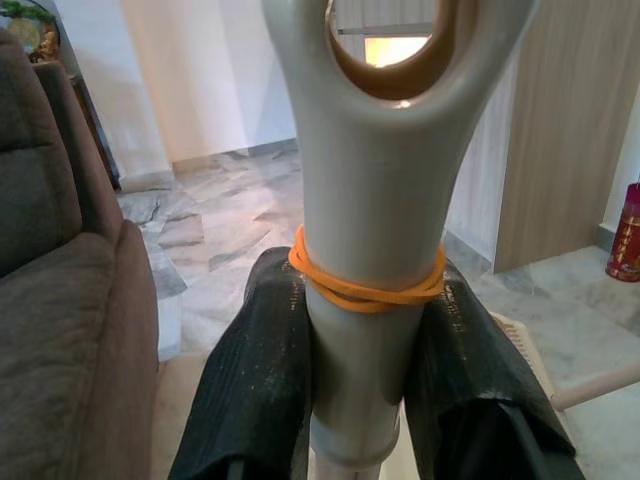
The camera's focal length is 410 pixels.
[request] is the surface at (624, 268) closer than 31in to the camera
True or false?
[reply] false
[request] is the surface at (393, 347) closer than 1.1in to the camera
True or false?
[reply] false
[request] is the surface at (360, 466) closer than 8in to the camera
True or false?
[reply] true
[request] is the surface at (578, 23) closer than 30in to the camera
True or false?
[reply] false
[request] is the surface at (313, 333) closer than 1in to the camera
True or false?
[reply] false
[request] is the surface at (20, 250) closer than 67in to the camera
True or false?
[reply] true
